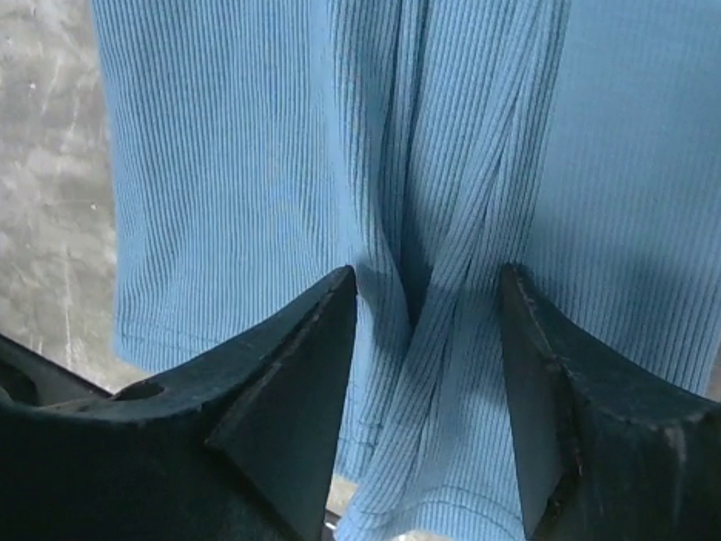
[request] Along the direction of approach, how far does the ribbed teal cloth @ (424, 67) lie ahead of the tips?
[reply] 1.2 inches forward.
